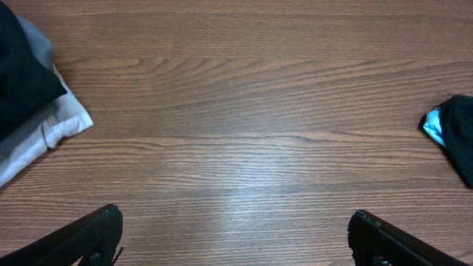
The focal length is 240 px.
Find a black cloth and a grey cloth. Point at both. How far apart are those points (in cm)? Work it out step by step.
Black cloth: pixel (457, 107), depth ≈ 33.5 cm
Grey cloth: pixel (40, 43), depth ≈ 26.6 cm
Offset in the image plane ≈ 53.4 cm
Depth offset = 33.5 - 26.6 = 6.9 cm
Distance = √(offset in the image plane² + depth offset²) = √(53.4² + 6.9²) = 53.8 cm
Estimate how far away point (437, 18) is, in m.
0.432
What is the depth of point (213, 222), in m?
0.285
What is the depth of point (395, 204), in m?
0.312
